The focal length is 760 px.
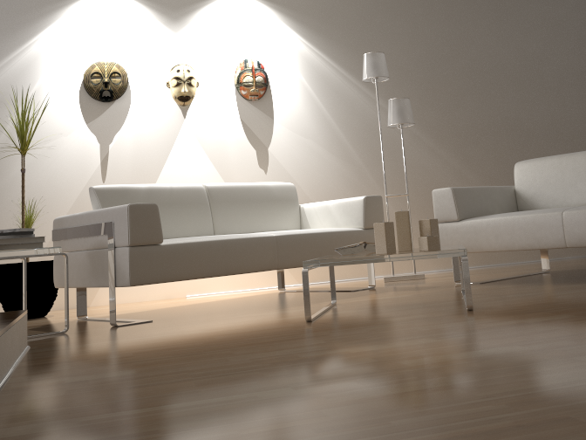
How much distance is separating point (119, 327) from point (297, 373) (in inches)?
75.3

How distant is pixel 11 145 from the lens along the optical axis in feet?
18.0

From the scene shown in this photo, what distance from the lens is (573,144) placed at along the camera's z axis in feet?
21.6

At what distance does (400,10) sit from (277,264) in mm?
2922

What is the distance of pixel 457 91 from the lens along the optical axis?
6.33 m

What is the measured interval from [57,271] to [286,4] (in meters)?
2.82

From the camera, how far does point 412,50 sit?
624 centimetres

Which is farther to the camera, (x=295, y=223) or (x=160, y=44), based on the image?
(x=160, y=44)

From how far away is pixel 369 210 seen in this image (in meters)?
4.80

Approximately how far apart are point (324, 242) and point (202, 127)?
1.73 metres

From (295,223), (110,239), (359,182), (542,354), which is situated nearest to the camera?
(542,354)

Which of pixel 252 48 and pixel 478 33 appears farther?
pixel 478 33

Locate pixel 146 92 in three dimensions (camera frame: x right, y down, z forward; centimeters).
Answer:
(-110, -94, 571)

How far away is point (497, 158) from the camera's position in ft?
21.0

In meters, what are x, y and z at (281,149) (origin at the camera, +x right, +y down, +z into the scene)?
(-0.09, -0.54, 5.94)

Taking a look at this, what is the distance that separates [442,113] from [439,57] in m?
0.48

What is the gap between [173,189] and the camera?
4.72 metres

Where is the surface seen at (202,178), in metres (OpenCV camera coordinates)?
(-0.67, -0.31, 5.78)

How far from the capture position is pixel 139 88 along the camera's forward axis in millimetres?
5697

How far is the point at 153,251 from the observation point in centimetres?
386

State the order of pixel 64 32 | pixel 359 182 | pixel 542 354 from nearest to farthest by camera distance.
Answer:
1. pixel 542 354
2. pixel 64 32
3. pixel 359 182

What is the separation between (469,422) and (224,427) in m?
0.47

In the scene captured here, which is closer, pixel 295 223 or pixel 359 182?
pixel 295 223
